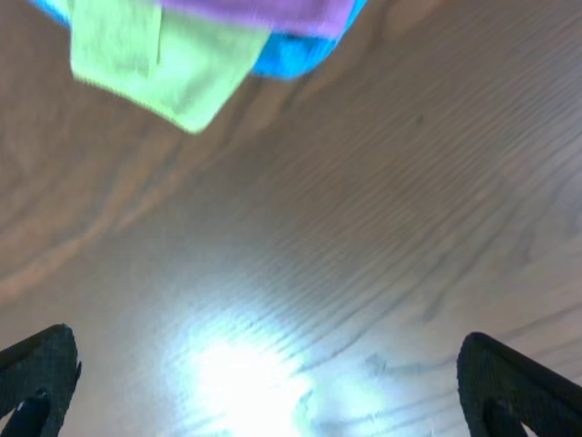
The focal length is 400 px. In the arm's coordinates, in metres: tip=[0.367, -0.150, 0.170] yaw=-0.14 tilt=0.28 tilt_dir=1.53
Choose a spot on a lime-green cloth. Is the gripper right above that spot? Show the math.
Lime-green cloth: at (207, 50)
Where the gripper would land: (272, 228)
Offset right in the image ≈ -0.039 m
Offset up in the image ≈ 0.111 m
Image right, in the arm's axes = (cos(yaw), sin(yaw)) = (cos(-0.14), sin(-0.14)) = (0.990, -0.140)
Image up, in the arm's axes = (-sin(yaw), cos(yaw)) = (0.140, 0.990)
Move = offset right × image right + offset up × image up = -0.039 × (0.990, -0.140) + 0.111 × (0.140, 0.990) = (-0.023, 0.115) m
New position = tip + move = (0.367, -0.150) + (-0.023, 0.115) = (0.344, -0.035) m
Distance to move = √((-0.023)² + 0.115²) = 0.117 m
Lined up (within 0.02 m)? 0.117 ≥ 0.02, so no
